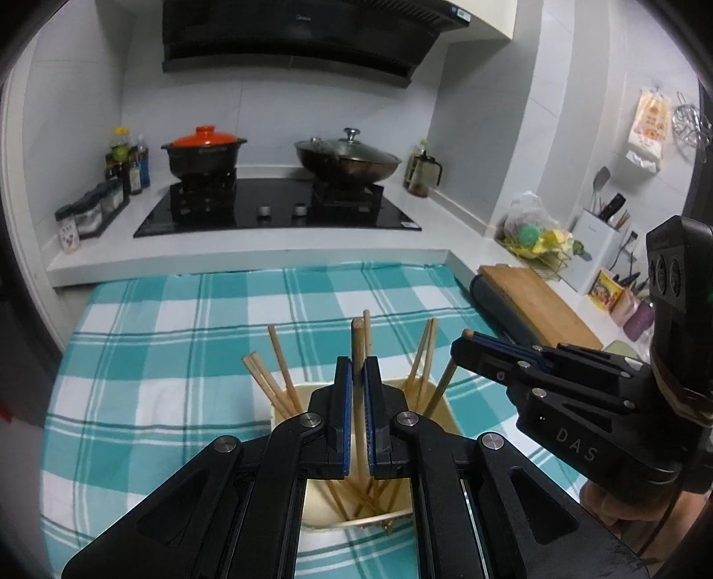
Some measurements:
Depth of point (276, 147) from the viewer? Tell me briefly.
Point (276, 147) lies at roughly 0.899 m from the camera.

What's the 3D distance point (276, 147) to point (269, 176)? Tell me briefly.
The distance separating point (276, 147) and point (269, 176) is roughly 0.118 m.

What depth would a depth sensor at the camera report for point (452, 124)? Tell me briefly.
Looking through the camera, point (452, 124) is about 0.874 m away.

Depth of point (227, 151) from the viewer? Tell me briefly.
In camera coordinates, point (227, 151) has a depth of 0.593 m.

